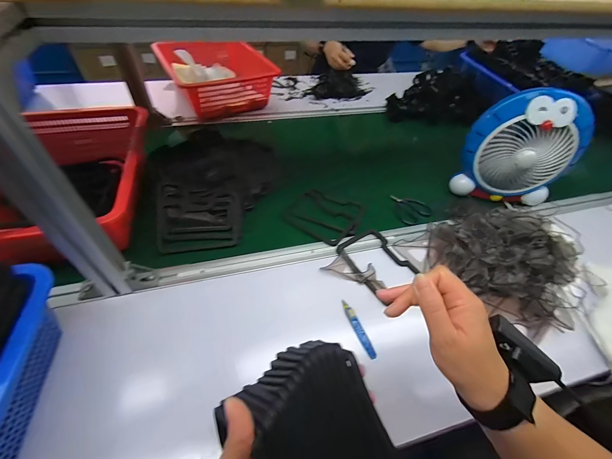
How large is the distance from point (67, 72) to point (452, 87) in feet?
4.651

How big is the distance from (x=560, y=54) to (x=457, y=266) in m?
1.458

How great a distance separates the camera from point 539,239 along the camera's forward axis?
0.537 m

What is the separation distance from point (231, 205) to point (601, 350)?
2.212 feet

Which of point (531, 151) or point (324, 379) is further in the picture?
point (531, 151)

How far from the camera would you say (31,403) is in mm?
337

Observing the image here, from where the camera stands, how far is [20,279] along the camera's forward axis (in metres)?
0.342

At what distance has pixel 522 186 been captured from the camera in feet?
2.123

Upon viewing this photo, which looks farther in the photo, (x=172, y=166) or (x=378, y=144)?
(x=378, y=144)

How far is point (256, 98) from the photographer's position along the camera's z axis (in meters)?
0.883

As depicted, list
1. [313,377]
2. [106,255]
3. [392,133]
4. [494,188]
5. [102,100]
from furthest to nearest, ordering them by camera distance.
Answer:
[392,133], [102,100], [494,188], [106,255], [313,377]

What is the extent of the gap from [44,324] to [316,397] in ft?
1.180

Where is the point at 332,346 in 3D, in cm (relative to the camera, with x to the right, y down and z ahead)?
(2.7, 11.9, 28.5)

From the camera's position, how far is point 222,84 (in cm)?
81.0

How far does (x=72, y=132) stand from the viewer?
57.2 cm

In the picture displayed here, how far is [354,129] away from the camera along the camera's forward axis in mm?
1348

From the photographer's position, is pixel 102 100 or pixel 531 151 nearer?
pixel 531 151

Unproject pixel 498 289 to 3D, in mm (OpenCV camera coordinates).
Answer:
(340, 107, 495)

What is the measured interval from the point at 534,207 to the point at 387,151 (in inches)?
29.91

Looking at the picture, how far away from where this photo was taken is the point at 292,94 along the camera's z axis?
3.291 feet

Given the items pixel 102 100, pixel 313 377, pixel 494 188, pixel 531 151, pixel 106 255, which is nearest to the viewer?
pixel 313 377

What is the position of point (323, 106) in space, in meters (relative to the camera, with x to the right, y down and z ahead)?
(0.061, -0.419, 0.952)

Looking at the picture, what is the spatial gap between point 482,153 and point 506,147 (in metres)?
0.047
